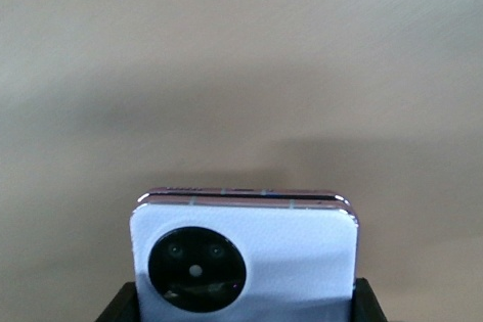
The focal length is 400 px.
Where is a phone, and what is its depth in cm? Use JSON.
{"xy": [246, 269], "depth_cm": 12.5}
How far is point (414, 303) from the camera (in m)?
0.212
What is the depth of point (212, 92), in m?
0.189
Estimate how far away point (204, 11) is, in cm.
18.0
